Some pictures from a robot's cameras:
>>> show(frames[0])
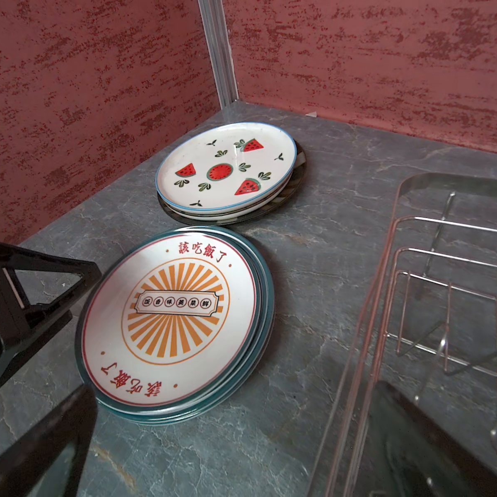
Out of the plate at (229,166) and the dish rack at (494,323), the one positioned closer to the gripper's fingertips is the dish rack.
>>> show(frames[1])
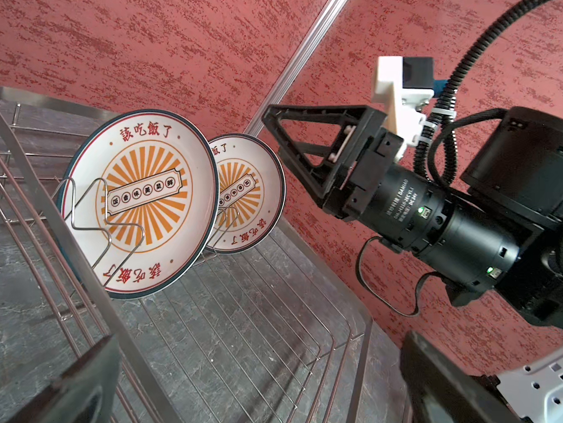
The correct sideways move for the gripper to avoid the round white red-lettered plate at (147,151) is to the right.
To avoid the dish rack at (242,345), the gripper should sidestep right.
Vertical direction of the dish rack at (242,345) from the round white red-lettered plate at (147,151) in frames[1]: down
